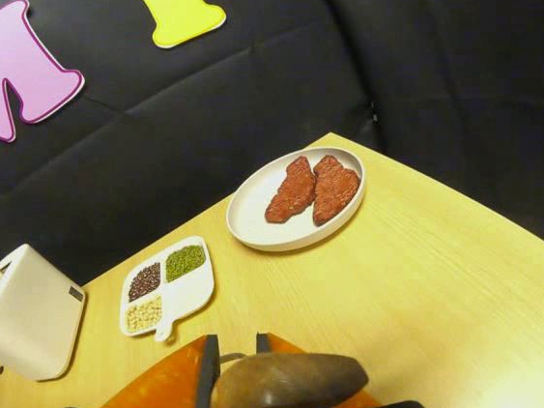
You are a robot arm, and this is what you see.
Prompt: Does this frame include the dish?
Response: Yep

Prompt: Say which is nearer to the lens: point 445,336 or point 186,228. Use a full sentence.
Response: In this photo, of point 445,336 and point 186,228, the one closer to the camera is point 445,336.

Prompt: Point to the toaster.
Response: 30,315

